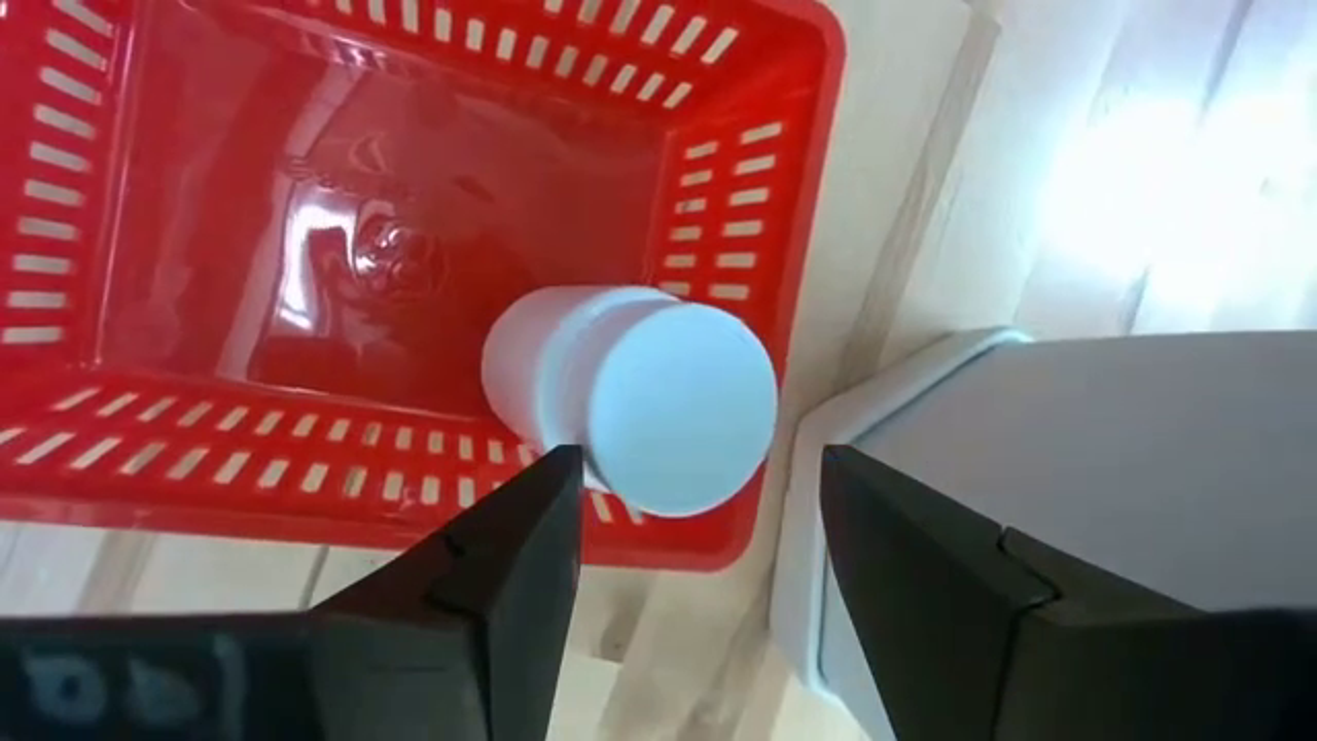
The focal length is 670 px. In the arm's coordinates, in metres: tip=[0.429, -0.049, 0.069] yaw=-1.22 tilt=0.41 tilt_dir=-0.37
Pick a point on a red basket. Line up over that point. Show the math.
Red basket: at (309, 173)
Spot straight below the gripper: (722, 483)
Offset right in the image ~ -0.073 m
Offset up in the image ~ 0.060 m
Image right, in the arm's axes = (cos(yaw), sin(yaw)) = (cos(-1.22), sin(-1.22)) = (0.344, -0.939)
Image up, in the arm's axes = (-sin(yaw), cos(yaw)) = (0.939, 0.344)
Move = offset right * image right + offset up * image up = -0.073 * (0.344, -0.939) + 0.060 * (0.939, 0.344) = (0.031, 0.089) m
Target = tip + move = (0.429, -0.049) + (0.031, 0.089) = (0.460, 0.040) m
Distance to move = sqrt(0.031**2 + 0.089**2) = 0.094 m
Lined up already (within 0.02 m)? 0.094 >= 0.02, so no
